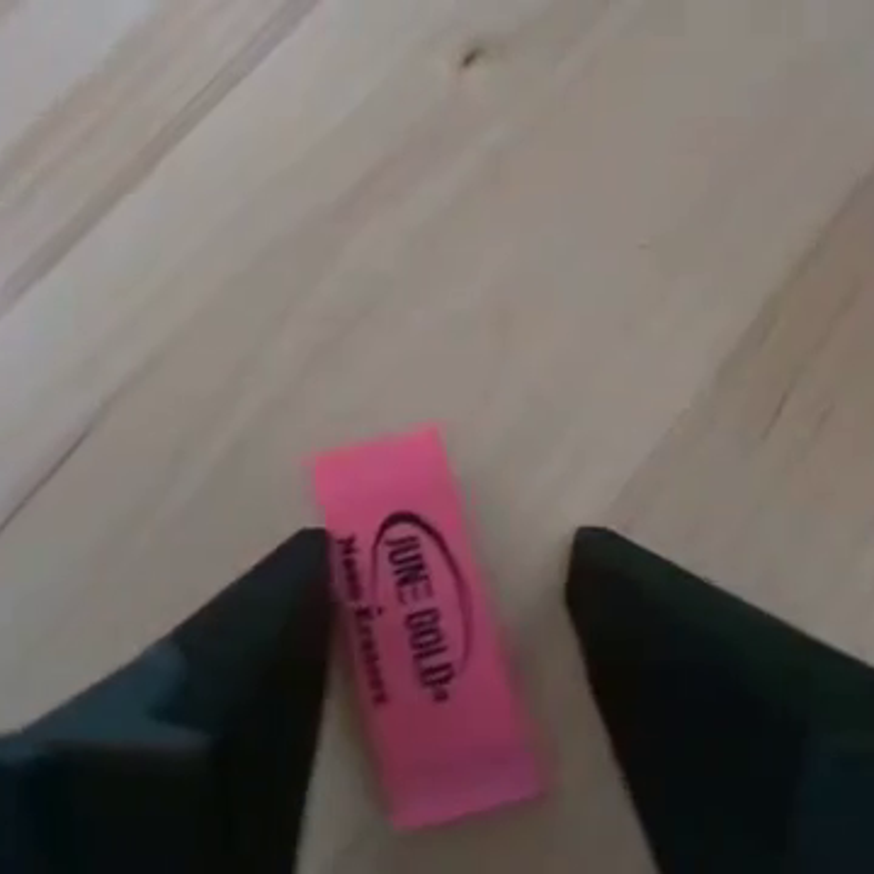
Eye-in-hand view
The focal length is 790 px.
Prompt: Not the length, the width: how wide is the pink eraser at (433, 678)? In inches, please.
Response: Approximately 0.7 inches.

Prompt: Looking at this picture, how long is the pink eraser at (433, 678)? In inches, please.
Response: Approximately 1.8 inches.

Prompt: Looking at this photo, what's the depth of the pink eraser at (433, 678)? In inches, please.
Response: Approximately 3.7 inches.

